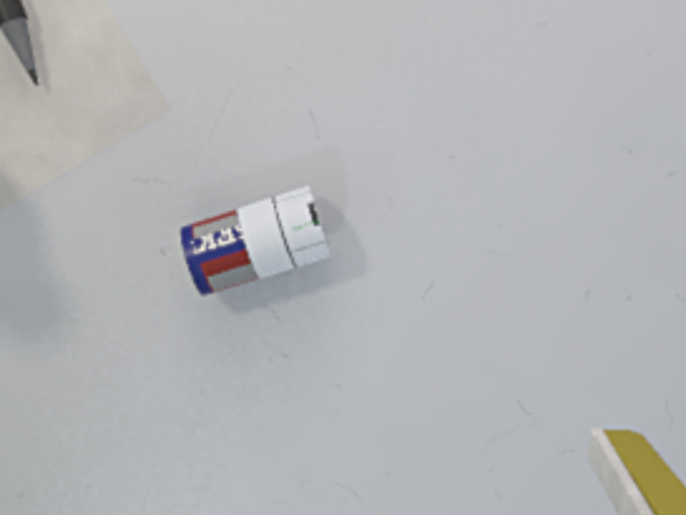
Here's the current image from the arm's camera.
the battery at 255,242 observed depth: 374 millimetres
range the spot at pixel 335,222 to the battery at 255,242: 49 millimetres
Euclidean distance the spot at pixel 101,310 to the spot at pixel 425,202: 162 millimetres
